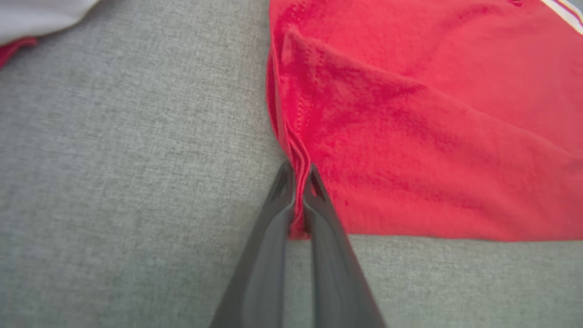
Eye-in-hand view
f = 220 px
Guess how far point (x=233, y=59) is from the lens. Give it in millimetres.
The depth is 105 millimeters.
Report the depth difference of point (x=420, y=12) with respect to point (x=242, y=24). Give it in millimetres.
31 millimeters farther.
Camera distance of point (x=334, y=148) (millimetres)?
Roughly 106 millimeters.
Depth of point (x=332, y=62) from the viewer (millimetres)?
That's 108 millimeters.
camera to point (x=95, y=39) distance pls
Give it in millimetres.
Roughly 92 millimeters.
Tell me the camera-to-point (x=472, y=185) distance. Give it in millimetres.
Looks like 117 millimeters.
